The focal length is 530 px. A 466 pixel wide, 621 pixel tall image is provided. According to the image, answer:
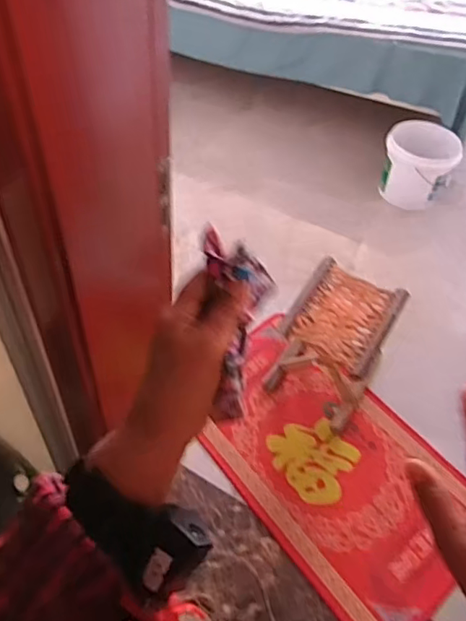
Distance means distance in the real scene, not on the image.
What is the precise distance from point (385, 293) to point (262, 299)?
102.4 centimetres

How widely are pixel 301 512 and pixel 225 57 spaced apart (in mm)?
1700

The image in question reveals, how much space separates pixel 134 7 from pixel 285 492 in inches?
47.78

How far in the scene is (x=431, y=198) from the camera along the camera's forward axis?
1.928 metres

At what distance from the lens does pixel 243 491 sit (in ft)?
4.544

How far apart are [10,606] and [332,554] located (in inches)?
45.11

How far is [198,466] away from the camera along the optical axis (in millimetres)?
1383

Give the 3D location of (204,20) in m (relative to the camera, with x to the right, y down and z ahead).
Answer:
(-0.107, -1.191, 1.993)

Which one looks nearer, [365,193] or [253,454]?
[253,454]

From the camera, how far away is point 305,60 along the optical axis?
205.2 centimetres

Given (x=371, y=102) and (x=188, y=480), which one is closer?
(x=188, y=480)

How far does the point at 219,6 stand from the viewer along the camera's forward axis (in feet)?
6.113

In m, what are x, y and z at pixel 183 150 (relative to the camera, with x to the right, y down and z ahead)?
(-0.206, -0.676, 2.130)

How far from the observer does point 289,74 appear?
209.5 cm

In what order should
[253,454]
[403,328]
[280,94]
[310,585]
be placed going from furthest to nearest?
[280,94] → [403,328] → [253,454] → [310,585]

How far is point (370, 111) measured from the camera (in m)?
2.004

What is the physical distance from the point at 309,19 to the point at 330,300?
1.100m

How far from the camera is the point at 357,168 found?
6.619 ft

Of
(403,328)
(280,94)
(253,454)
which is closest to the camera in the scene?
(253,454)

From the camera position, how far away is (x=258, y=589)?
1.296 metres

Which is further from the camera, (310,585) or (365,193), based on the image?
(365,193)

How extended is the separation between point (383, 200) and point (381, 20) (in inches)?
26.56

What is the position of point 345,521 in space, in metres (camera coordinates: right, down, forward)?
(0.257, 0.480, 1.396)
